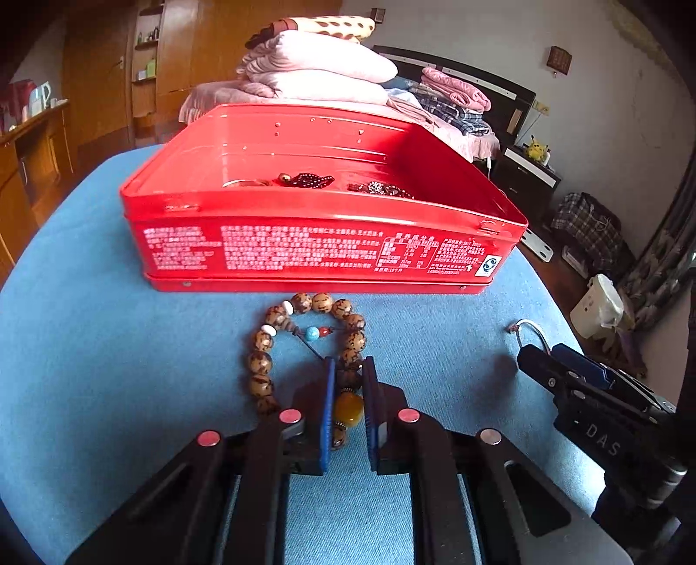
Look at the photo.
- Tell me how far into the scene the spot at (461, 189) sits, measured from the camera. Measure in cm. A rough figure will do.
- roughly 21 cm
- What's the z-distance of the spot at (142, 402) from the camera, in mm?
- roughly 93 mm
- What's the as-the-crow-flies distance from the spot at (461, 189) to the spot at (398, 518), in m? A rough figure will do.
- roughly 0.25 m
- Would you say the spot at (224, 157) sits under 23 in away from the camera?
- yes
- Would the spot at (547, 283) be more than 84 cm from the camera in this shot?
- yes
